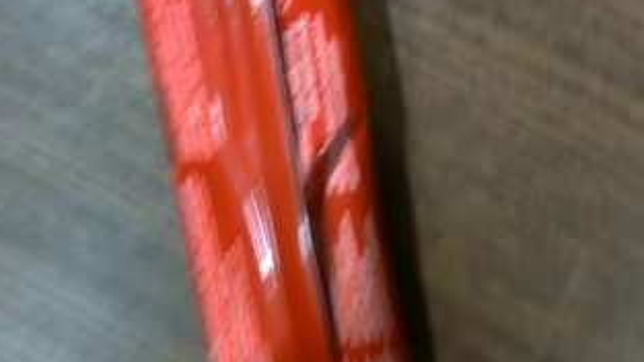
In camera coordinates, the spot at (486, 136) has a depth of 9 centimetres.
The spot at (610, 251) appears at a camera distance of 9 centimetres.
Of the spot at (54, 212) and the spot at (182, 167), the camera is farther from the spot at (54, 212).
